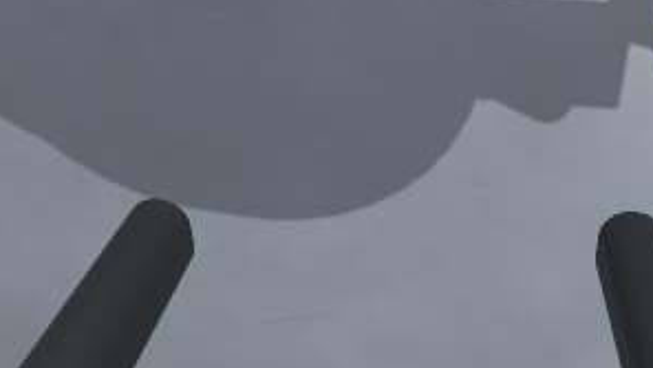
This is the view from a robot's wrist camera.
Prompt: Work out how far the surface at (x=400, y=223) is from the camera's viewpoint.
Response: 18.2 cm

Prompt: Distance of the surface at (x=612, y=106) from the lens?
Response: 14.8 cm

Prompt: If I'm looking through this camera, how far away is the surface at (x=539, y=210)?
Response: 16.9 cm

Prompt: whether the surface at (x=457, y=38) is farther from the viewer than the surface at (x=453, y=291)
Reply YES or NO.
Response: NO

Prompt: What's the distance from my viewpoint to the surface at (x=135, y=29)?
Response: 16.9 cm

